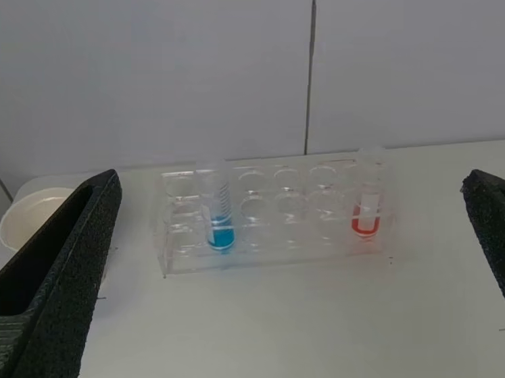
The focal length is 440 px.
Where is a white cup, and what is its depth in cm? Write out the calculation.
Position in the image: (31, 210)
Edges: (1, 242), (52, 187)
Apparent size = √((52 - 1)² + (242 - 187)²) = 75 px
Actual size ≈ 7.0 cm
Depth = focal length × actual size / apparent size = 440 × 7.0 / 75 = 41.1 cm
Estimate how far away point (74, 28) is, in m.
0.435
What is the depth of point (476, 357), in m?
0.386
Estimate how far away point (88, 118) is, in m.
0.512
